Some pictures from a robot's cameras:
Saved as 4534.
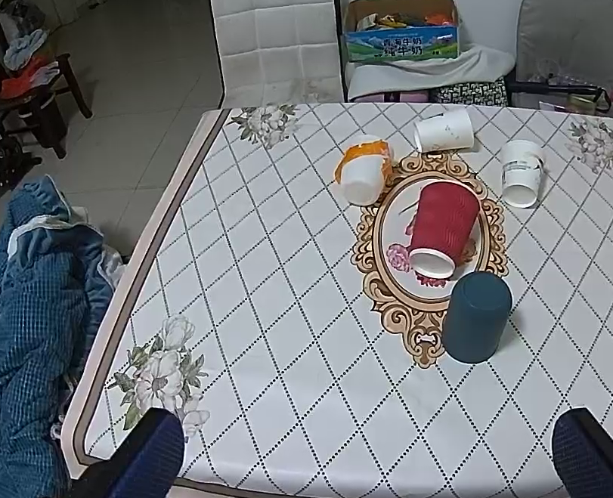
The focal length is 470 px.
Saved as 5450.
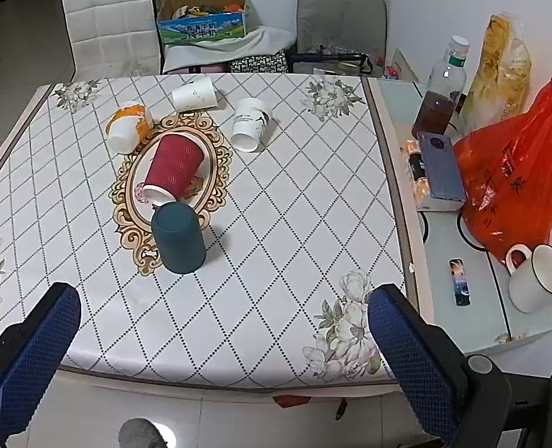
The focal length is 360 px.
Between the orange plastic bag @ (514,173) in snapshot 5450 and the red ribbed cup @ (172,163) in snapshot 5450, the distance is 0.586 m.
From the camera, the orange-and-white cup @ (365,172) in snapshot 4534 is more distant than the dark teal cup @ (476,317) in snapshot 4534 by 0.213 m.
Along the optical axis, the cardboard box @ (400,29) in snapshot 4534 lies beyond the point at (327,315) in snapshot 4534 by 0.659 m.
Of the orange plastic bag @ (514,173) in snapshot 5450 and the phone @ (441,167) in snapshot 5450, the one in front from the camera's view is the orange plastic bag.
